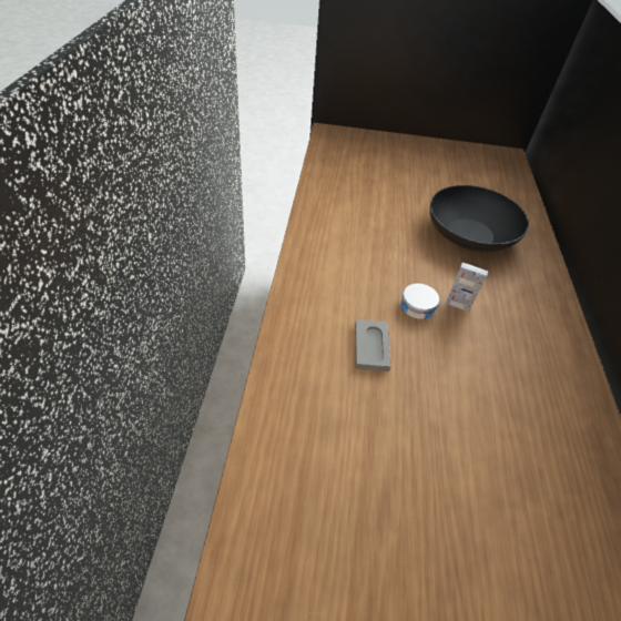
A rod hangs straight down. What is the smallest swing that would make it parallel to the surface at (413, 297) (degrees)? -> 89 degrees
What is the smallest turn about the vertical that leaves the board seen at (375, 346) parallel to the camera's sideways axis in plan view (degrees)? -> 87 degrees
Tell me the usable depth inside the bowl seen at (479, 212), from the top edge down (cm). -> 6.7 centimeters
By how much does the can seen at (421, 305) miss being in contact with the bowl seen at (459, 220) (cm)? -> 17.3 centimeters
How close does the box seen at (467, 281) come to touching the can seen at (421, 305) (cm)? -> 2.6 centimeters
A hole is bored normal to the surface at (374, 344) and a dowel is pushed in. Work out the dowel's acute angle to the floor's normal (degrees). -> 0 degrees
